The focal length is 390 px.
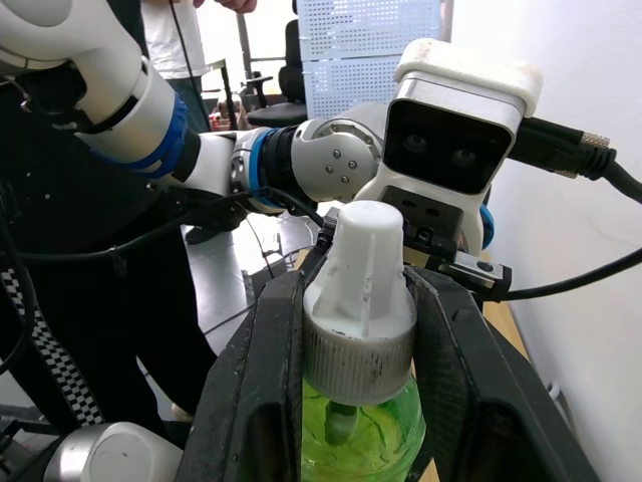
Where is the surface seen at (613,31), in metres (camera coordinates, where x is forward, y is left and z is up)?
(0.347, -0.265, 0.189)

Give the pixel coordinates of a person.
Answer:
(186, 29)

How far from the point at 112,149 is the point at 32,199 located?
0.247 meters

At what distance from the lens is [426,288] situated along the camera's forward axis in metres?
0.083

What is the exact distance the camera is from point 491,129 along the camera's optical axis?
4.83 inches

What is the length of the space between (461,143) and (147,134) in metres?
0.203

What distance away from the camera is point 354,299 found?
83 millimetres

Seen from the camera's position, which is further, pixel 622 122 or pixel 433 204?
pixel 622 122

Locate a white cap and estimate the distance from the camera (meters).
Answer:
(358, 301), 0.083 meters

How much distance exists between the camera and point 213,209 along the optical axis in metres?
0.309

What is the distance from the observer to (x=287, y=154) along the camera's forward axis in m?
0.281

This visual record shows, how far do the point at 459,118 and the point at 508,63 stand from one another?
0.084 feet

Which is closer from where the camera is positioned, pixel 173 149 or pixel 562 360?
pixel 173 149

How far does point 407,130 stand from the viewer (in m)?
0.138

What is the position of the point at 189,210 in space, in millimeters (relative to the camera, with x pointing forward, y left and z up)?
(316, 108, 24)

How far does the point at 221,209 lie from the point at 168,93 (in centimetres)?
9.3

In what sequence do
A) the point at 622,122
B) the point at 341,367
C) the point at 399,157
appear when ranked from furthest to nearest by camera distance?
the point at 622,122 > the point at 399,157 > the point at 341,367

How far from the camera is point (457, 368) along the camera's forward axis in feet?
0.212

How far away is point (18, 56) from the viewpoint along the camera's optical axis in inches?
7.31
